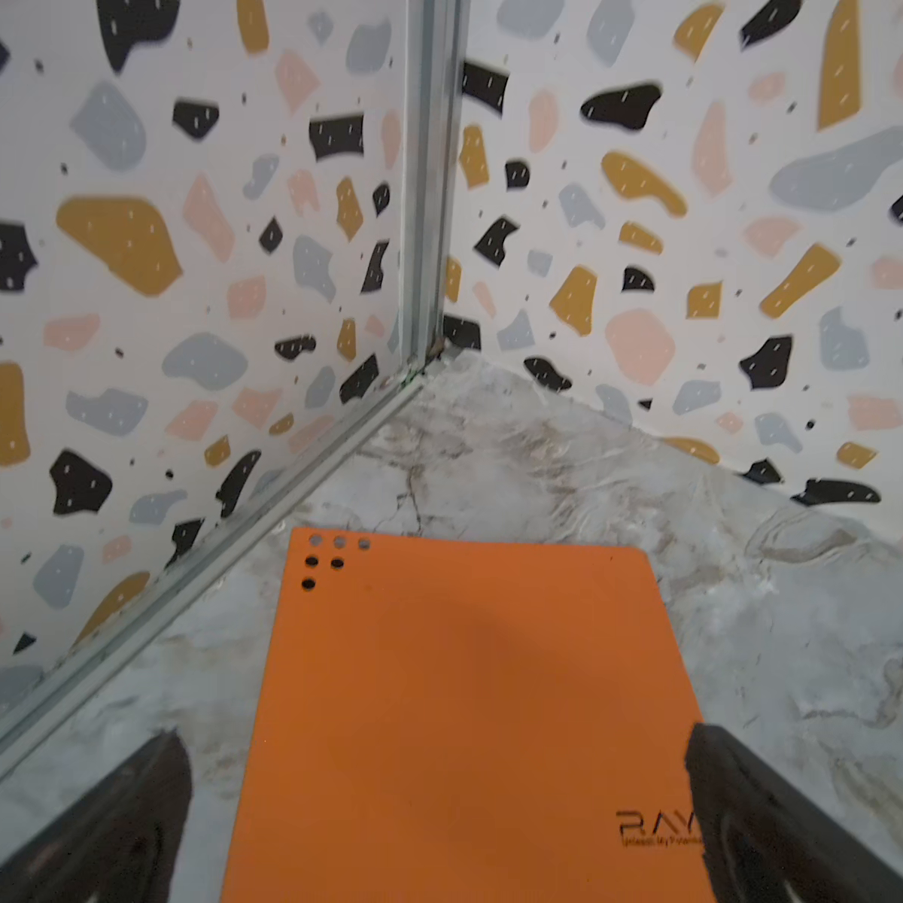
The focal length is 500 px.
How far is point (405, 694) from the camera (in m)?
0.270
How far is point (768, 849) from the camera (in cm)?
7.0
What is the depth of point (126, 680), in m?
0.271
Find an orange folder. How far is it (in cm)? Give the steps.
Location: (460, 687)
Opposite edges: (256, 715), (700, 715)
Size in pixels = 700 − 256 = 444 px
Actual size ≈ 23.7 cm
Depth = focal length × actual size / size in pixels = 500 × 23.7 / 444 = 26.7 cm
